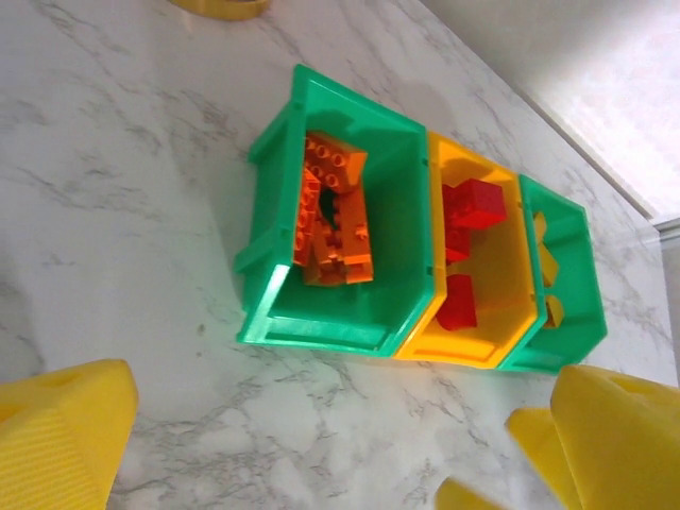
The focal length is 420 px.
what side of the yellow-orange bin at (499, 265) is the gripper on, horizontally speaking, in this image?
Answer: Left
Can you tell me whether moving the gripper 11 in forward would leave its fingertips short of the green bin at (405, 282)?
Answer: No
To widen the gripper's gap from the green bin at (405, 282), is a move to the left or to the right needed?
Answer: Left
